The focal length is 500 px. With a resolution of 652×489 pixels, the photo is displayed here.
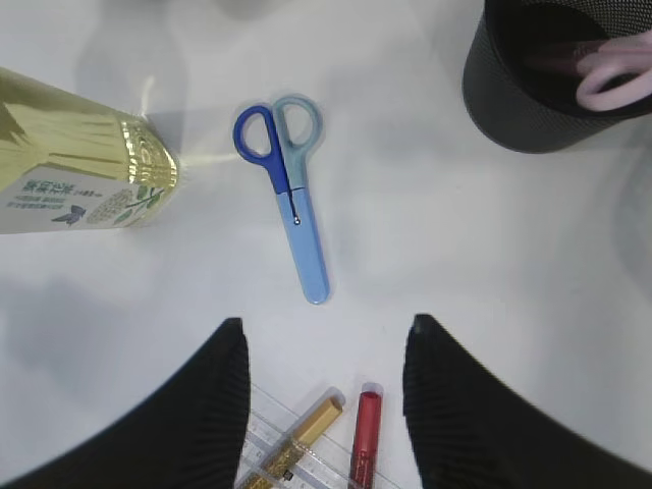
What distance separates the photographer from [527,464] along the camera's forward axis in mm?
64

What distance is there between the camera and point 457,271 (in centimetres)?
28.2

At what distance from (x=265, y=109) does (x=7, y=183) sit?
5.77 inches

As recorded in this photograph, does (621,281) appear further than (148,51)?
No

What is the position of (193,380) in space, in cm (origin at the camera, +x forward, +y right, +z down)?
(8.8, -2.4, 2.7)

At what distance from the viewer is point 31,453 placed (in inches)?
13.14

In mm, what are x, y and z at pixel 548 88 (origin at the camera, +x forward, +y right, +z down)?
(256, 112, -70)

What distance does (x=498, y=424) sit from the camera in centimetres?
7.4

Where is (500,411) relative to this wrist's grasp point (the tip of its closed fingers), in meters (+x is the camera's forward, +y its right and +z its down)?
(-0.043, 0.028, 0.003)

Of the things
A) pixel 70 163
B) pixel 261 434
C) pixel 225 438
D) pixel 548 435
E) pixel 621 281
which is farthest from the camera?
pixel 261 434

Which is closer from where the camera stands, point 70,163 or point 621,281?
point 70,163

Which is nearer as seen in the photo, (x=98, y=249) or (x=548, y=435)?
(x=548, y=435)

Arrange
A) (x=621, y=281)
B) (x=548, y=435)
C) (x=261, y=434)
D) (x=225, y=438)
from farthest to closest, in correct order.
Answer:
(x=261, y=434) > (x=621, y=281) > (x=225, y=438) > (x=548, y=435)

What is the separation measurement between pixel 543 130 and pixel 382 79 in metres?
0.105

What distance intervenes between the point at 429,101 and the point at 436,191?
0.167ft

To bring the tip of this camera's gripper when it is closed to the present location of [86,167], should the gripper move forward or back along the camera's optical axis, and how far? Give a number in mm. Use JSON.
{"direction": "forward", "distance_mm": 99}

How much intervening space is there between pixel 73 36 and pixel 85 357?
207mm

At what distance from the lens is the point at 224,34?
30.6 centimetres

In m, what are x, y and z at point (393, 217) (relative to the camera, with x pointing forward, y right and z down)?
(0.288, 0.038, -0.005)

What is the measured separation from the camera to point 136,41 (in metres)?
0.316

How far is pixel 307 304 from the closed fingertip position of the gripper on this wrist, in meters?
0.179

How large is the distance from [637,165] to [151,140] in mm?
271

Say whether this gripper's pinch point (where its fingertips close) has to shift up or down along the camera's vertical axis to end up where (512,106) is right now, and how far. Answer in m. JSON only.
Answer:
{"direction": "up", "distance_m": 0.074}

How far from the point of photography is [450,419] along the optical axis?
8.5 centimetres

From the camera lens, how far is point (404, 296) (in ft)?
0.943

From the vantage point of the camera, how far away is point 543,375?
0.274 metres

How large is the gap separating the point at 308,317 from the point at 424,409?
200 mm
